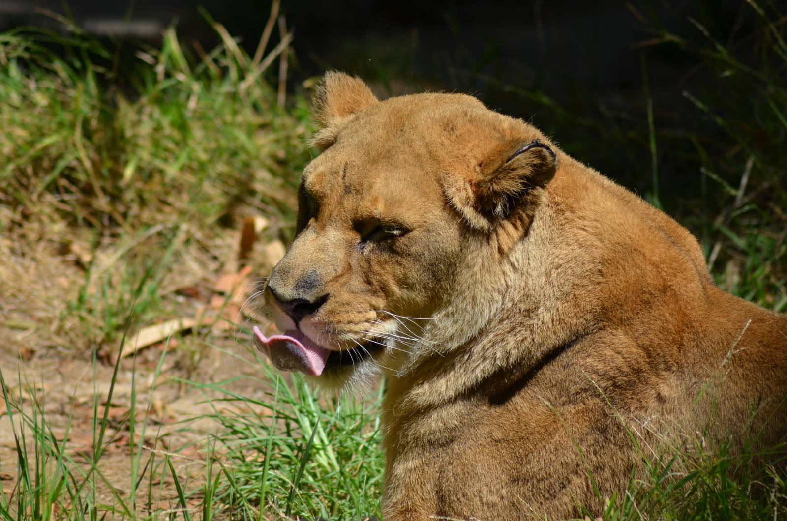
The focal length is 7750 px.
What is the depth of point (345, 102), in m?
7.396
